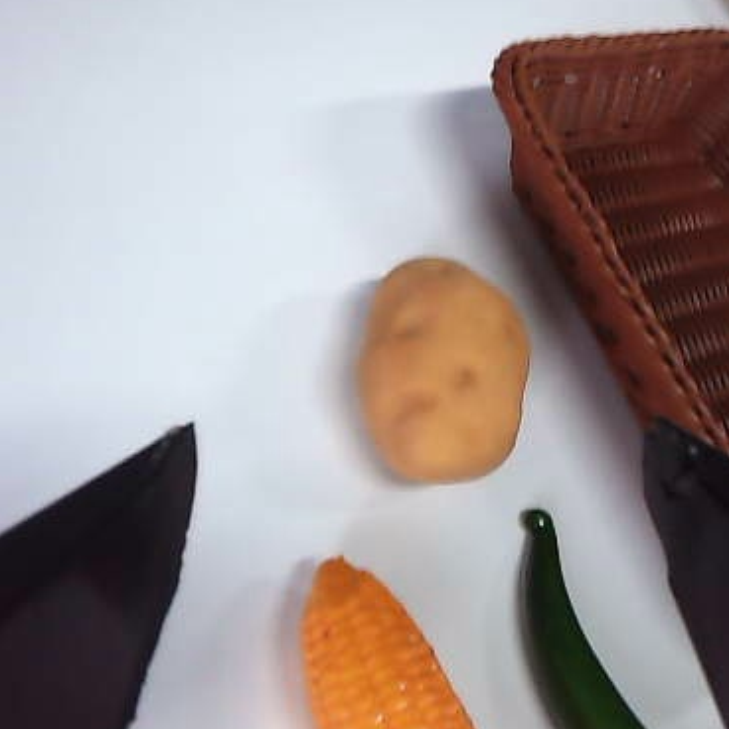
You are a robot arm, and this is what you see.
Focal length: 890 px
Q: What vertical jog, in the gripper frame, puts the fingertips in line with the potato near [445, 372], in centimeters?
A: 7.2 cm down.
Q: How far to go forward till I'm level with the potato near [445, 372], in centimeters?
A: Around 16.8 cm.
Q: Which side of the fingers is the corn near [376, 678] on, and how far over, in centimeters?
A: 1.4 cm to the left.
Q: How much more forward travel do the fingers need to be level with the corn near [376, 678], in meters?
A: Around 0.095 m.
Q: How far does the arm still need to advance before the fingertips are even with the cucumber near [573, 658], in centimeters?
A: Around 13.4 cm.
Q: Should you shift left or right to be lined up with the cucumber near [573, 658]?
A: Right.
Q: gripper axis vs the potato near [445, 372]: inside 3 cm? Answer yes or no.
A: No.
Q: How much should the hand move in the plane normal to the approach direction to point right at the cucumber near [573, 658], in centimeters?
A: 5.3 cm to the right; 16.6 cm down.
